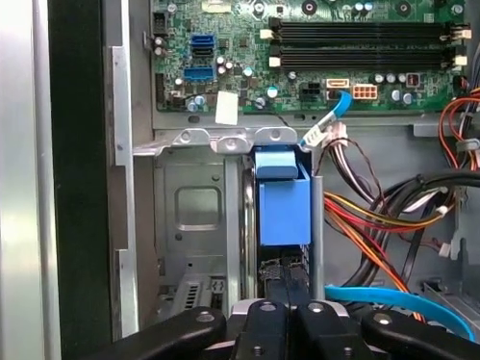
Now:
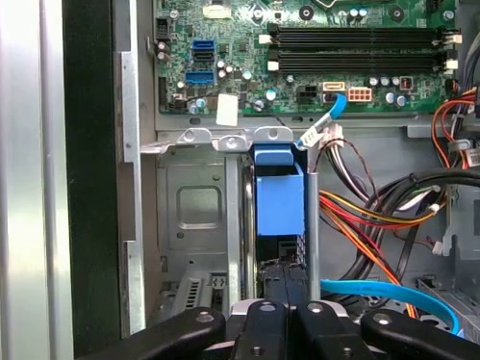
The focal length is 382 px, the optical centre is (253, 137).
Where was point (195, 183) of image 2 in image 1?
[194, 183]
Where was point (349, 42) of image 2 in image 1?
[354, 38]
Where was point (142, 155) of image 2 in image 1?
[136, 157]
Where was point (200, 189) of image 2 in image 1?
[199, 189]
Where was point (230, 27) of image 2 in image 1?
[230, 21]
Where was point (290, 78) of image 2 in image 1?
[292, 75]
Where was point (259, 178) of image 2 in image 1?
[261, 184]
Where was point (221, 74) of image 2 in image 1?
[221, 70]
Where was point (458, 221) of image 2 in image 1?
[467, 224]
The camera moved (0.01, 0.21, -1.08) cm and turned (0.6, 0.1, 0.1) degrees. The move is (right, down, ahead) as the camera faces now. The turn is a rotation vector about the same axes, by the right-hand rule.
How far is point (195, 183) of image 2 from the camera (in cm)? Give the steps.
In image 1: (194, 183)
Lens distortion: small
Without the rotation = (194, 183) rotated by (-0.6, -0.1, -0.1) degrees = (193, 187)
Shift in y = 187 - 183 = 4 px, too small to triangulate
Depth by eye: about 32.0 cm
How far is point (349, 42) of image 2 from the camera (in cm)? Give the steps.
In image 1: (354, 38)
Lens distortion: small
Without the rotation = (354, 38) rotated by (-0.6, -0.1, -0.1) degrees = (353, 42)
Shift in x = 353 - 349 = 4 px, too small to triangulate
Depth by eye: about 30.3 cm
